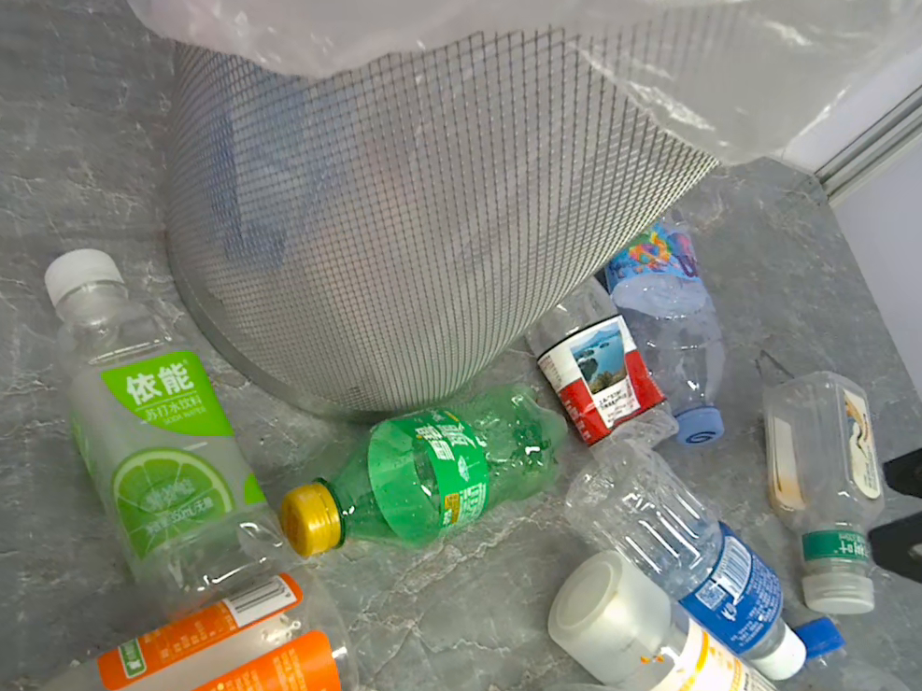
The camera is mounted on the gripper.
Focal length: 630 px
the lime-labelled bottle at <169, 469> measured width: 5.8 cm
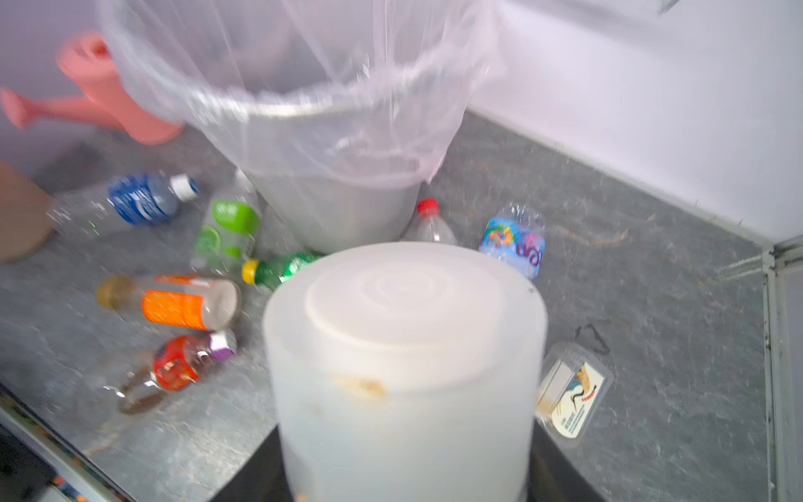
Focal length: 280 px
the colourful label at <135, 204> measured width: 5.0 cm
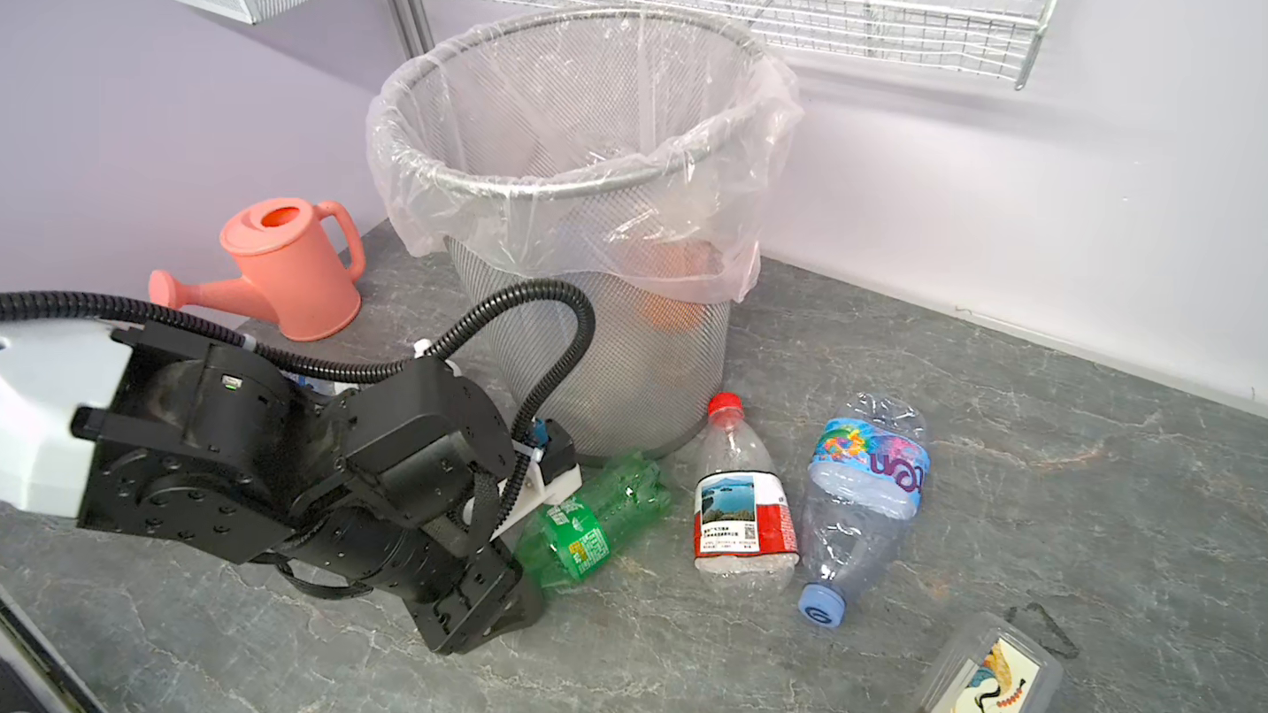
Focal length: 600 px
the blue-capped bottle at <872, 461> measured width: 8.1 cm
